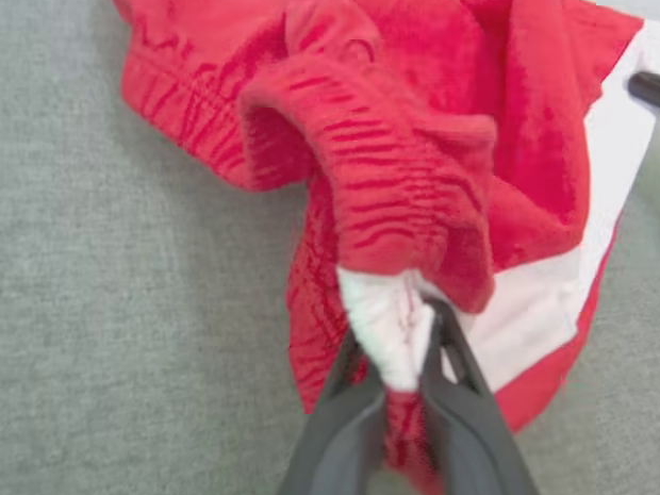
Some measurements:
point column 555, row 78 depth value = 7 inches
distance from camera to point column 52, row 170 = 6 inches
range point column 201, row 234 to point column 555, row 78 = 5 inches
